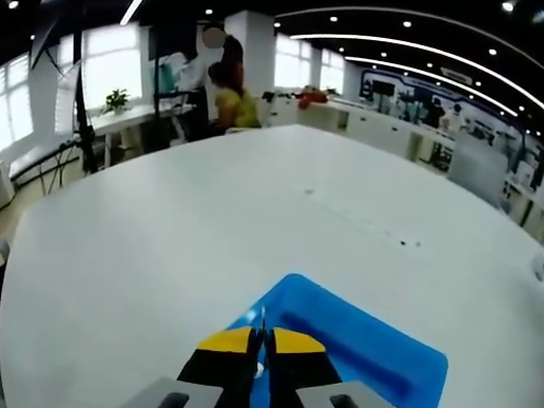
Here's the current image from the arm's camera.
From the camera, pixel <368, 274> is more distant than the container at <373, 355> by eleven centimetres.
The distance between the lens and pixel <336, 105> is two hundred seventy-six centimetres.
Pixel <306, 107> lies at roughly two hundred seventy-four centimetres from the camera.
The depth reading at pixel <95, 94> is two hundred fifty-eight centimetres.
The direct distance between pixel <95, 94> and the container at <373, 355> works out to four hundred forty-four centimetres.
